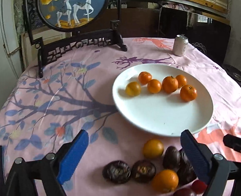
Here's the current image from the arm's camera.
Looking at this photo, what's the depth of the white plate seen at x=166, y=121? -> 25.6 centimetres.
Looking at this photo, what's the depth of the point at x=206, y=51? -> 113.7 centimetres.
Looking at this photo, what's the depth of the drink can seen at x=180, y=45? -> 47.5 centimetres.
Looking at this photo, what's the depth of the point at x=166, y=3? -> 99.3 centimetres.
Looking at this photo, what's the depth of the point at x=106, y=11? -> 98.0 centimetres.
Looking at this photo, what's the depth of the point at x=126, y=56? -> 48.9 centimetres.
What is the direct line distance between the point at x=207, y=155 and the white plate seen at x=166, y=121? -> 19.6 centimetres.
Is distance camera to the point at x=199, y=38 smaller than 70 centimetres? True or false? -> False.
